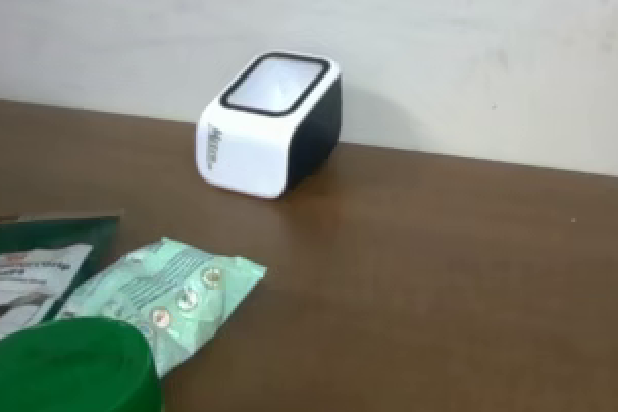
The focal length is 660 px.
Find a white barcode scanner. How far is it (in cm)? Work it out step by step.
Pixel: (272, 121)
Edges: (198, 124), (339, 124)
Size in pixels = 339 - 198 = 141 px
True size ≈ 12.2 cm
Depth = focal length · true size / size in pixels = 660 · 12.2 / 141 = 57.1 cm
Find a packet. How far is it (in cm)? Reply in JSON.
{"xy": [172, 290], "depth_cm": 35.3}
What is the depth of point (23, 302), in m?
0.362
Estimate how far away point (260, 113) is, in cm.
53.7
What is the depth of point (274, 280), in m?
0.444
